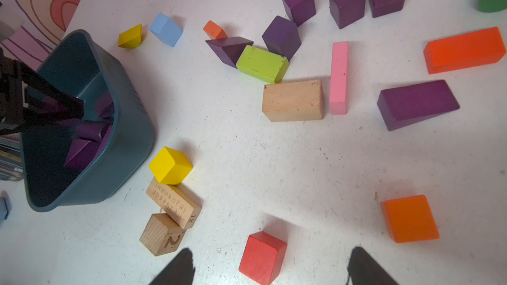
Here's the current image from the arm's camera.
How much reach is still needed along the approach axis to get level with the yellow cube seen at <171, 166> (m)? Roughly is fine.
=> 0.14m
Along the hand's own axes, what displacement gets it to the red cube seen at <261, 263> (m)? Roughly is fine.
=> 0.01m left; 0.08m down; 0.05m forward
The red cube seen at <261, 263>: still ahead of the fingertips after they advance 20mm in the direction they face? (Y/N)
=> Y
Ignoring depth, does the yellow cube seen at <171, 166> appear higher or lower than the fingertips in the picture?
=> Higher
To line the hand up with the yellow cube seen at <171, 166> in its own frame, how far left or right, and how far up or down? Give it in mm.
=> 117mm left; 43mm down
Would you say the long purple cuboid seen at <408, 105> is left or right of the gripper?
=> Right
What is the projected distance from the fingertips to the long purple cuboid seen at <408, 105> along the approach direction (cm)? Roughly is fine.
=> 11cm
